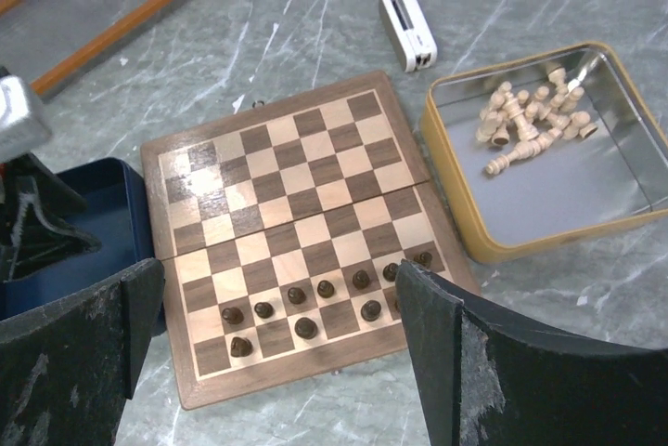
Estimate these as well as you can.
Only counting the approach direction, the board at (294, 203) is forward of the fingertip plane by 196 millimeters.
